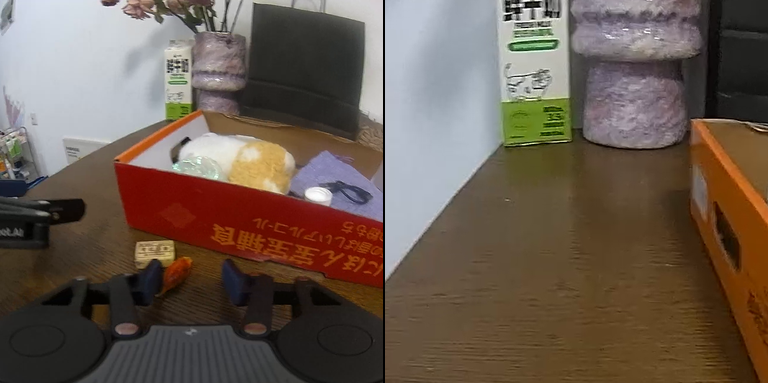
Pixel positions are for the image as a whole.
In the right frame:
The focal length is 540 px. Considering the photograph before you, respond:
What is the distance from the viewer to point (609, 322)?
0.274 metres

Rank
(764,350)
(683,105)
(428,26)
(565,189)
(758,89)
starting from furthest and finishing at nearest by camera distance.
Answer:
(428,26)
(683,105)
(758,89)
(565,189)
(764,350)

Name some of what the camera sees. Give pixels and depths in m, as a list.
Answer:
- bare table (562, 317): 0.280 m

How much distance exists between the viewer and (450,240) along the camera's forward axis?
14.81 inches

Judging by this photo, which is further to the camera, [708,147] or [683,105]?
[683,105]

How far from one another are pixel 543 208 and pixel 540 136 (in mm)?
180

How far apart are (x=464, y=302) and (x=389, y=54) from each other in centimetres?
49.1

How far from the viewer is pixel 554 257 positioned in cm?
34.3

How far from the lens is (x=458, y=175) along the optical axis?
726 millimetres

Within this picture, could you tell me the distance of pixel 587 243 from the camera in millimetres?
362

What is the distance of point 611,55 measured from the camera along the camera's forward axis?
1.689 feet

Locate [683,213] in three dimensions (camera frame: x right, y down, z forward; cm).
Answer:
(8.1, 1.6, 40.2)

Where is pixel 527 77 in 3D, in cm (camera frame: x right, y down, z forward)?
(-5.2, -12.1, 56.0)

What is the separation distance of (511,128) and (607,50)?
0.450ft

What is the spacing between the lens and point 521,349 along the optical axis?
0.256 m

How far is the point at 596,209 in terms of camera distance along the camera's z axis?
0.417 m

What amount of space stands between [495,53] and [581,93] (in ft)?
0.449

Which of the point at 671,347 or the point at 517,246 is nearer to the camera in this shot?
the point at 671,347
